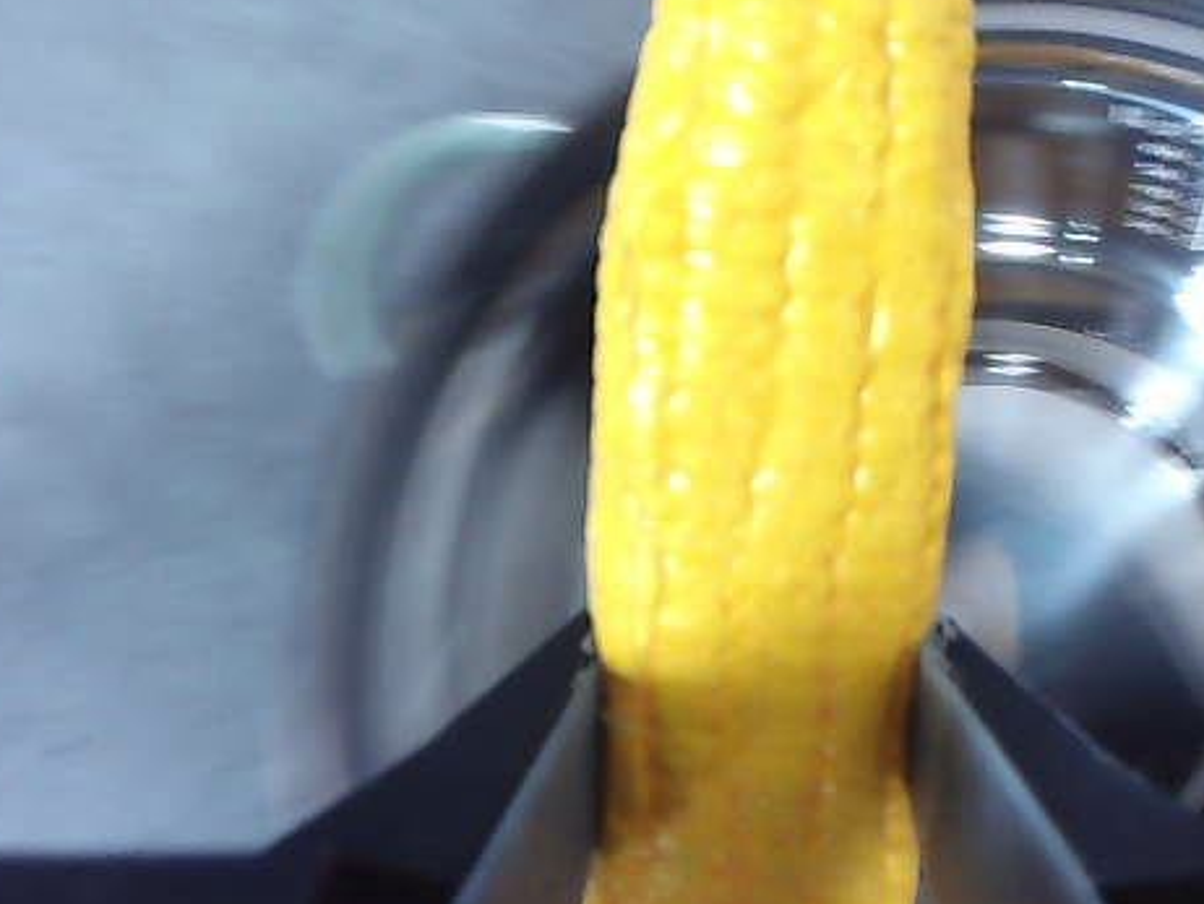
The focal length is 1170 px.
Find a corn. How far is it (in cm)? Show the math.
Pixel: (785, 274)
Edges: (594, 418), (950, 438)
Apparent size = √((950 - 594)² + (438 - 418)²) = 357 px
True size ≈ 3.4 cm
Depth = focal length × true size / apparent size = 1170 × 3.4 / 357 = 11.1 cm
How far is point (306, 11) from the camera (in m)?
0.44
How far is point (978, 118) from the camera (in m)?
0.28
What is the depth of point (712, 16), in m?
0.11
